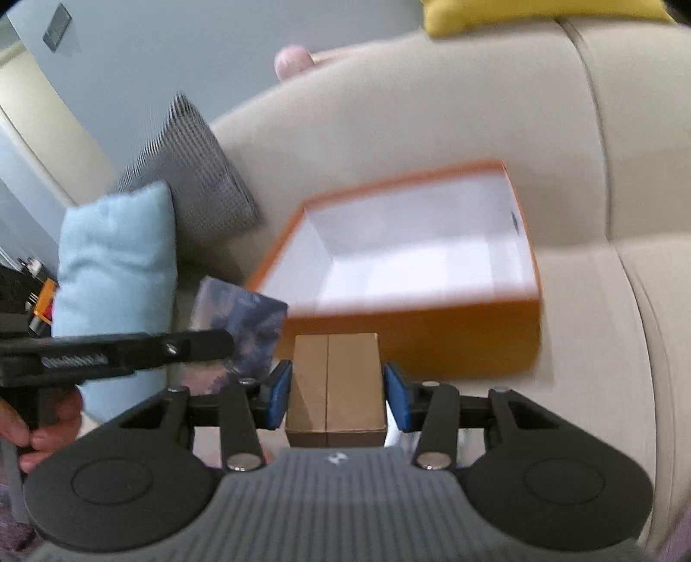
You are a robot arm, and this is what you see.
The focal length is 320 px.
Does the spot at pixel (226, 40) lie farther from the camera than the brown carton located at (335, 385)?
yes
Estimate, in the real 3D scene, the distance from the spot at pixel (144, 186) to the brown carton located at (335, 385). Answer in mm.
517 mm
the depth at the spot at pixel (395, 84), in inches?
13 in
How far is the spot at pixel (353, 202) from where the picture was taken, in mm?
424 mm
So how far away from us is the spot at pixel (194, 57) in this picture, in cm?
50 cm
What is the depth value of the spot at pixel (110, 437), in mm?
53 mm
